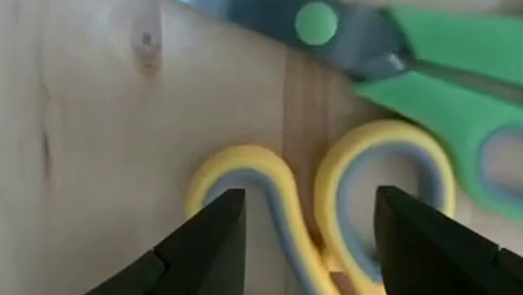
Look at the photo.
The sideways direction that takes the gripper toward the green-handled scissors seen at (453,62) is right.
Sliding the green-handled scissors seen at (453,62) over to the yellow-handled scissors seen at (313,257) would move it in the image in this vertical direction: down.
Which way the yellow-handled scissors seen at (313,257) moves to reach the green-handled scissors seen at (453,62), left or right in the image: right.
